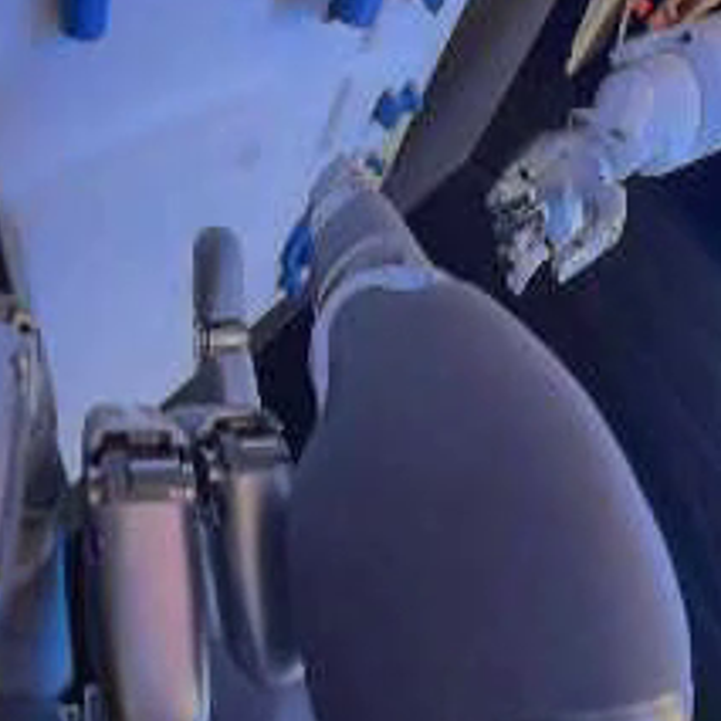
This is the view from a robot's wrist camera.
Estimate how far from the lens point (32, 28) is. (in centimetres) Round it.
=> The camera is 10 centimetres from point (32, 28).
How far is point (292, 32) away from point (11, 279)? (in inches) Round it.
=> Around 6 inches.
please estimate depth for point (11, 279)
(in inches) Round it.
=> Somewhere near 6 inches.
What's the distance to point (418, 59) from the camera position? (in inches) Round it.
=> Estimated at 14 inches.
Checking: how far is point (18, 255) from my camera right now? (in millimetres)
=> 141 millimetres.
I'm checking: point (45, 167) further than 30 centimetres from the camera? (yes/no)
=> No.
